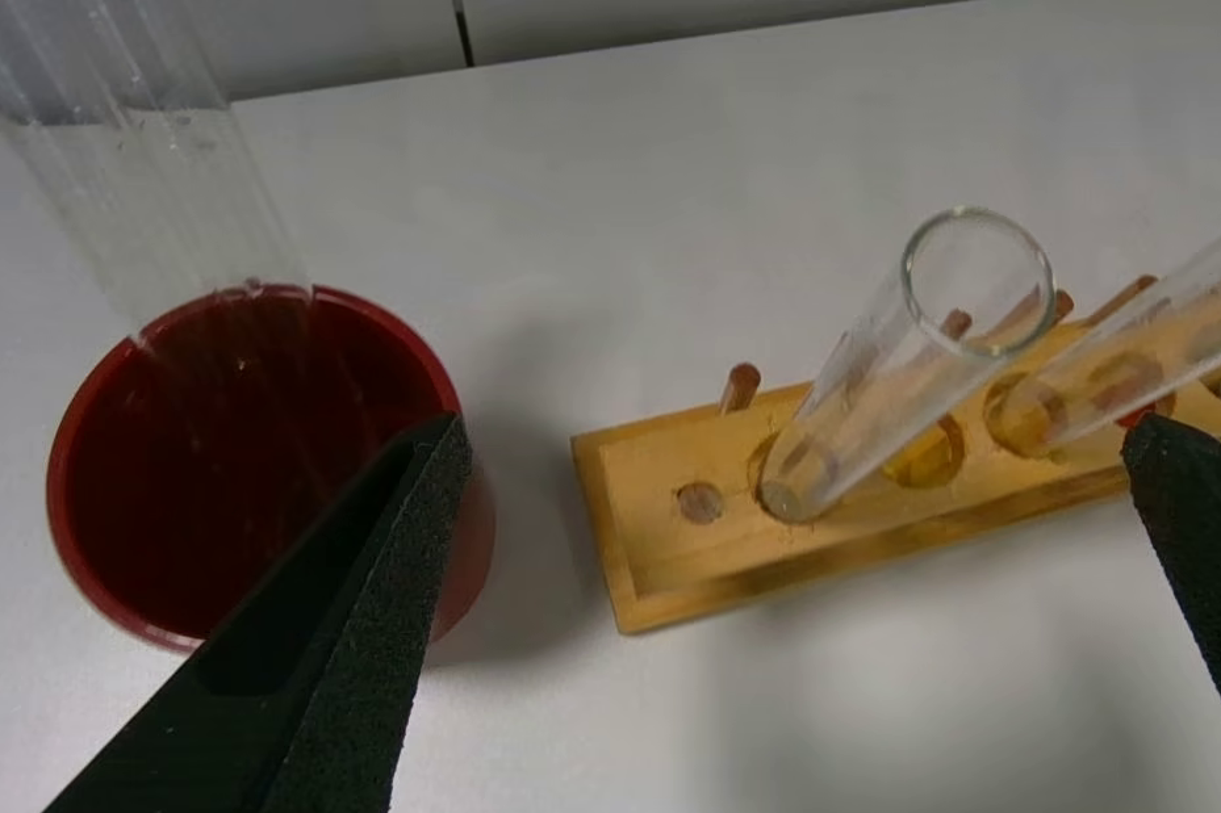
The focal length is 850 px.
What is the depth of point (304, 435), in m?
0.225
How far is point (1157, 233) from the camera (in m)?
0.333
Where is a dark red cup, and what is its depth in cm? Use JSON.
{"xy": [230, 418], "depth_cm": 20.7}
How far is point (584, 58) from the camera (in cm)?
32.6
